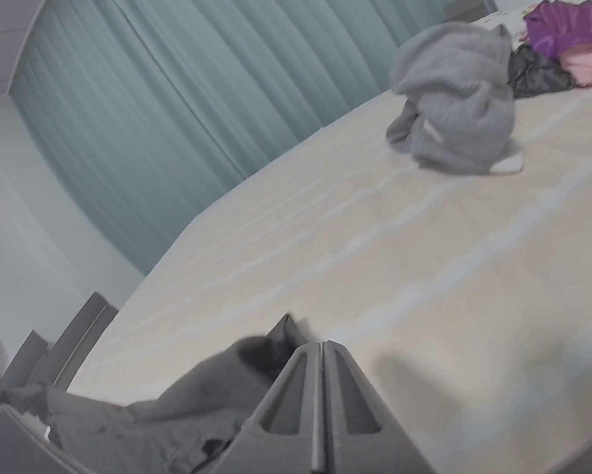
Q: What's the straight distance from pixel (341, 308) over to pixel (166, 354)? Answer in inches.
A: 9.6 in
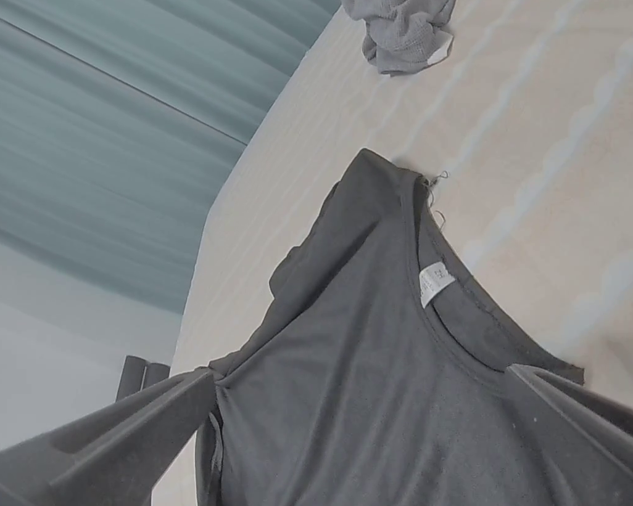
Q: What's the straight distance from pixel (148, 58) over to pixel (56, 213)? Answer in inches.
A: 49.4 in
